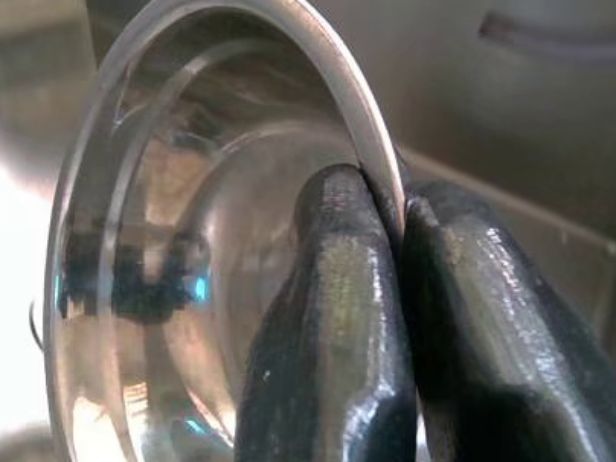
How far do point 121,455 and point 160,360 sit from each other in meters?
0.027

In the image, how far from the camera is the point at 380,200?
0.275 ft

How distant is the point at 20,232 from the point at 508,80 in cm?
32.9

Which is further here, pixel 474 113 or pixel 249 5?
pixel 474 113

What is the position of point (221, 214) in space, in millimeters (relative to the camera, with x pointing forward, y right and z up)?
(169, -24, 5)

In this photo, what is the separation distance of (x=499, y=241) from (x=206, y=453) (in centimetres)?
12.3

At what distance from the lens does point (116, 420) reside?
0.173m

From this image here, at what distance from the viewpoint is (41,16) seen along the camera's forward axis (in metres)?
0.404

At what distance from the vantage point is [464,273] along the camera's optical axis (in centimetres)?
6.6

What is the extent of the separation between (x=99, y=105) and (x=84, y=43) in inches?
12.19

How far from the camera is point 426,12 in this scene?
37.9cm

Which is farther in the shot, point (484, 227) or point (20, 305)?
point (20, 305)

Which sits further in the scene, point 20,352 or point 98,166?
point 20,352

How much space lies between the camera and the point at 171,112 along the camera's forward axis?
6.42 inches

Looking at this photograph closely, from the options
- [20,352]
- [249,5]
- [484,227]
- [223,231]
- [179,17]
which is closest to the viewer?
[484,227]

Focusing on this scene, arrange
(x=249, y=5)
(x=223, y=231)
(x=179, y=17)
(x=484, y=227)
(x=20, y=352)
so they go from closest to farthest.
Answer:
1. (x=484, y=227)
2. (x=249, y=5)
3. (x=179, y=17)
4. (x=223, y=231)
5. (x=20, y=352)

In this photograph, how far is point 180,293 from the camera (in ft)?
0.580

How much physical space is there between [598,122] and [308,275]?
35.5 cm

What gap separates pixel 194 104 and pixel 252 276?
0.048 m

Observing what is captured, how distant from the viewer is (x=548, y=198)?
0.419 metres

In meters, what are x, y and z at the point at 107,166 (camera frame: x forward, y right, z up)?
(0.174, -0.057, 0.018)

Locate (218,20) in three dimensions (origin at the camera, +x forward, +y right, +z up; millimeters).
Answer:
(131, -19, 46)

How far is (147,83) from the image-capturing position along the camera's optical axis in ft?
0.518
